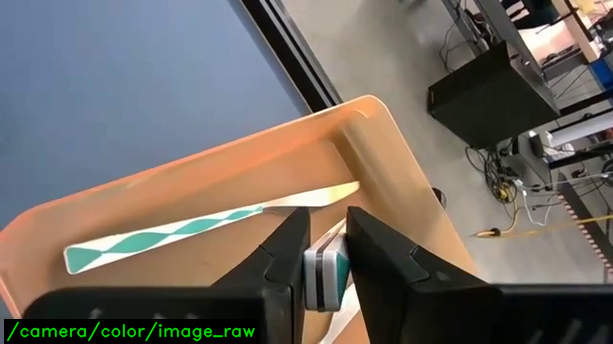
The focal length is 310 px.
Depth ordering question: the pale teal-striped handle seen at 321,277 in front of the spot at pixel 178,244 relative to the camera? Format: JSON {"value": true}
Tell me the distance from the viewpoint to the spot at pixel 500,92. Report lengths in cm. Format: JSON {"value_cm": 194.0}
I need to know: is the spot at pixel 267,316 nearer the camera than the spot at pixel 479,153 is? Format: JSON {"value": true}
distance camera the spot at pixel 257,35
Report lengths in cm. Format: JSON {"value_cm": 30.8}
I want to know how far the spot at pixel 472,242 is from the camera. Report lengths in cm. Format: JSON {"value_cm": 197.3}
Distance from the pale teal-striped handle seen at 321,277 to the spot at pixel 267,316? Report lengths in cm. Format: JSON {"value_cm": 4.6}
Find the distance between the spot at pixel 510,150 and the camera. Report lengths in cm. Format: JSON {"value_cm": 260.8}
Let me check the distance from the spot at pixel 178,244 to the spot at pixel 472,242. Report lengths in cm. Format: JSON {"value_cm": 214.8}
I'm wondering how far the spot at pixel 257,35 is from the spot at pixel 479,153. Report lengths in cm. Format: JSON {"value_cm": 257.7}
